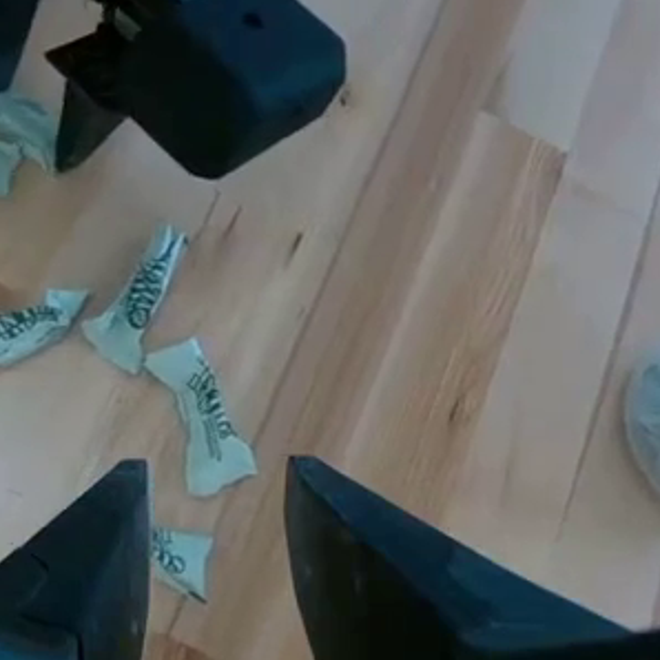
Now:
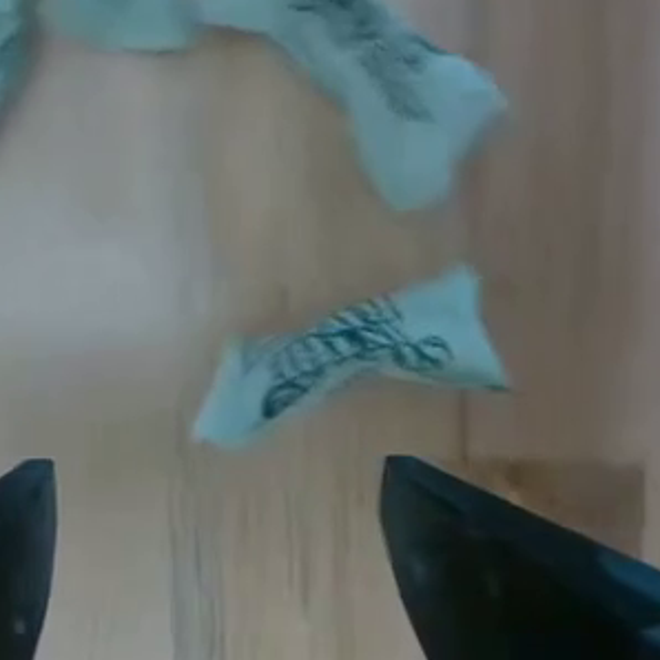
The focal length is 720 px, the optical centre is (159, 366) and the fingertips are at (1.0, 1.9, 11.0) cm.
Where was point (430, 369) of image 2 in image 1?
[172, 572]
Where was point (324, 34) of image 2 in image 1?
[195, 402]
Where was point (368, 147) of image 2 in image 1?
[191, 458]
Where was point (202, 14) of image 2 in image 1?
[148, 365]
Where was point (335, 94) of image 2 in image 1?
[187, 429]
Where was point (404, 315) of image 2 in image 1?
[173, 542]
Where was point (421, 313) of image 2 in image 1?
[181, 545]
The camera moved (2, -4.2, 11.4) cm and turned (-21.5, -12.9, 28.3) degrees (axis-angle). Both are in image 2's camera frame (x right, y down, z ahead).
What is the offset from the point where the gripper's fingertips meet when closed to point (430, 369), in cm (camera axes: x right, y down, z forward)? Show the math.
Match in image 1: (172, 572)
Lens distortion: small
Without the rotation = (172, 572) rotated by (21.5, 12.9, -28.3) degrees = (362, 237)
Disparity in y = 237 − 369 = -132 px
Pixels from centre = 237 − 366 = -129 px
Depth = (focal length × move down − pixels from centre × move ahead) / disparity = (720 × (-4.2) − (-129) × 11.4) / (-132) = (-3024 − (-1470.6)) / (-132) = -1553.4 / (-132) = 11.8 cm
Right of the camera = (x − centre x) × depth / focal length = (430 − 159) × 11.8 / 720 = 4.4 cm
Down from the camera = (y − centre y) × depth / focal length = (369 − 366) × 11.8 / 720 = 0.0 cm
Offset = (right, down, depth) − fingertips = (4.4, 0.0, 11.8) − (1.0, 1.9, 11.0) = (3.4, -1.9, 0.8) cm
Between the fingers? maybe
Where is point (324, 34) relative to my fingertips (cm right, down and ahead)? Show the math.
Match in image 1: (195, 402)
Lens distortion: small, but the parallax is too slight for a reliable depth
Estimated depth ≈ 12.2 cm
Right of the camera = (x − centre x) × depth / focal length = (324 − 159) × 12.2 / 720 = 2.8 cm
Down from the camera = (y − centre y) × depth / focal length = (34 − 366) × 12.2 / 720 = -5.6 cm
Offset = (right, down, depth) − fingertips = (2.8, -5.6, 12.2) − (1.0, 1.9, 11.0) = (1.8, -7.5, 1.2) cm
Between the fingers? no
